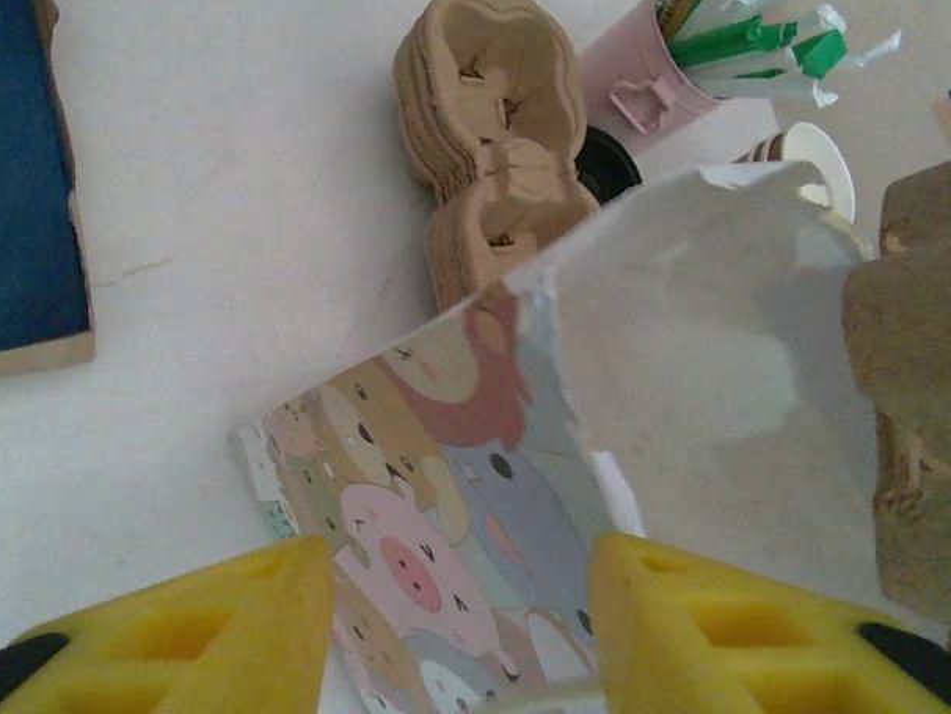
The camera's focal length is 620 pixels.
Pointing the fingers straight at the pink cup @ (639,94) calls for a shift of 12.3 cm to the right and 4.0 cm up.
Right now, the cartoon-printed paper bag @ (443,466) is 6.4 cm from the gripper tips.
Along the gripper's pointing direction, the pink cup @ (639,94) lies ahead of the fingertips by 37.3 cm.
